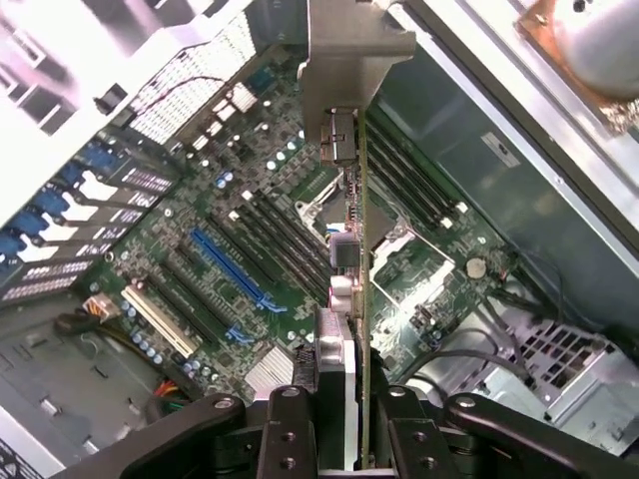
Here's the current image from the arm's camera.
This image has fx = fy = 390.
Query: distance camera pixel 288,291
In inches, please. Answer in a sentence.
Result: The camera's distance to pixel 288,291 comes out to 14.7 in.
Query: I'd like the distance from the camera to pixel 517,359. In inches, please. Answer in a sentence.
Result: Pixel 517,359 is at a depth of 14.6 in.
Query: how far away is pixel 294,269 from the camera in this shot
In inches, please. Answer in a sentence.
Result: From the viewpoint of this photo, pixel 294,269 is 14.6 in away.
